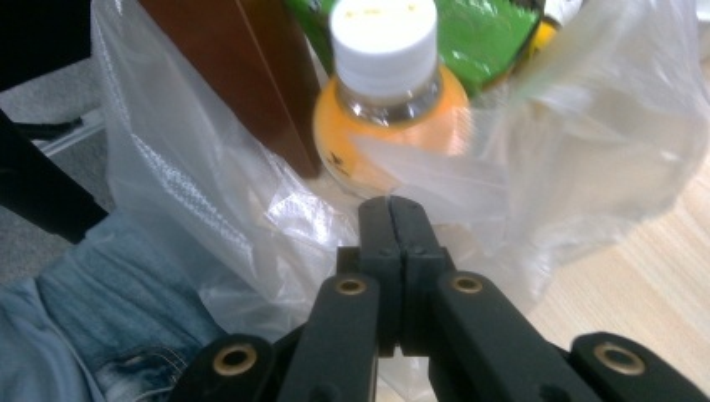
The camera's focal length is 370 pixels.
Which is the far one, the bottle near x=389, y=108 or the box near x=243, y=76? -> box
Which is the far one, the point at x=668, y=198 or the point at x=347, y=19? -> point at x=668, y=198
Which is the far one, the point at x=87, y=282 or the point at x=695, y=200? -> point at x=87, y=282
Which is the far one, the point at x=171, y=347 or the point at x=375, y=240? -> point at x=171, y=347
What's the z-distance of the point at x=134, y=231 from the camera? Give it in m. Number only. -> 0.304
